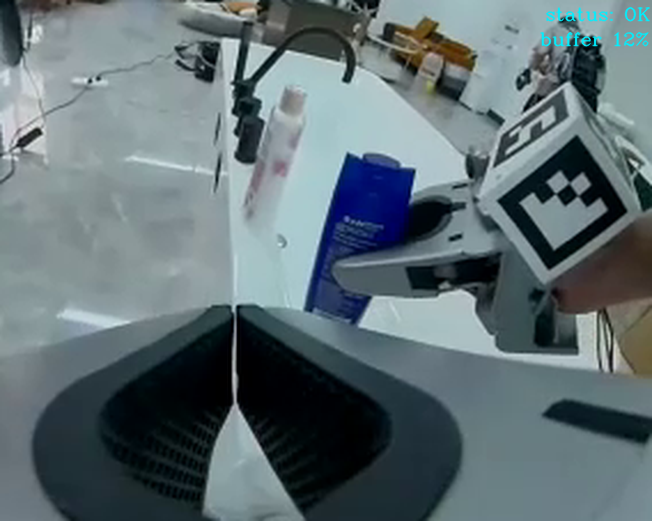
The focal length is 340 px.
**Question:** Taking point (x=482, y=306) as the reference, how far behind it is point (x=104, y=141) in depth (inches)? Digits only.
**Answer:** 41

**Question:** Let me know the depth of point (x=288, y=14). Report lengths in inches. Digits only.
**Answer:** 76

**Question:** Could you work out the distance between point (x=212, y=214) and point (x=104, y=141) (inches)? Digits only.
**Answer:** 26

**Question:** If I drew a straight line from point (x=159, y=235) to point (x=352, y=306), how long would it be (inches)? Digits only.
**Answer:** 40

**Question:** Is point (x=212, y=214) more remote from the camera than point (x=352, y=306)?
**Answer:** yes

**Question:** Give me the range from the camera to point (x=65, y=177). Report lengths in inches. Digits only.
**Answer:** 42

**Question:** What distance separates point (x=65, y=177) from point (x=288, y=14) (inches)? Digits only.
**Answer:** 71

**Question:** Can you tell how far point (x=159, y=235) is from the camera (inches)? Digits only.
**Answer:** 44

